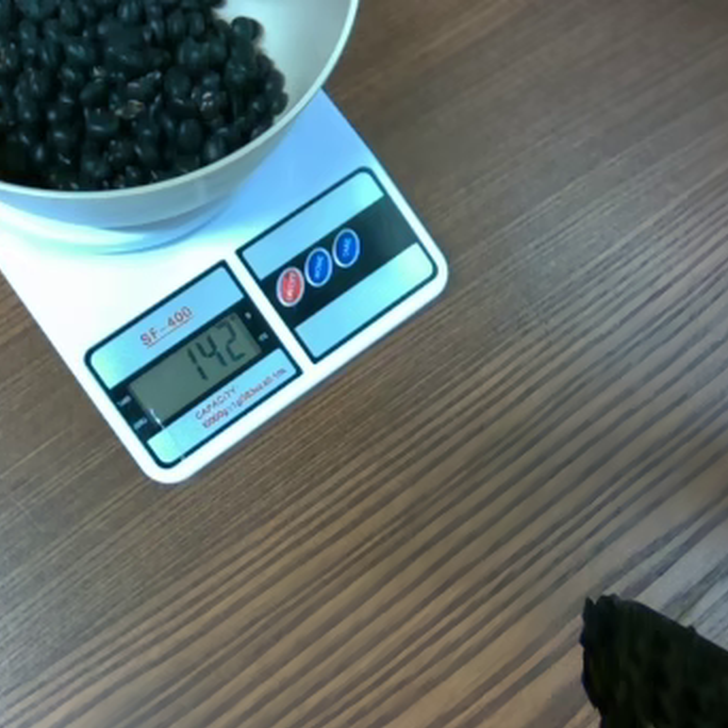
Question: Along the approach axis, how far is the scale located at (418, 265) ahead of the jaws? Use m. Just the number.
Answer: 0.210

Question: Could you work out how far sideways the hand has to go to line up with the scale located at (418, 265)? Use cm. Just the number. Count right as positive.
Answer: 5.7

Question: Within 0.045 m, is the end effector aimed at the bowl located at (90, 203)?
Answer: No

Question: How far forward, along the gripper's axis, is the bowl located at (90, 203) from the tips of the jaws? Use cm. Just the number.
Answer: 12.6

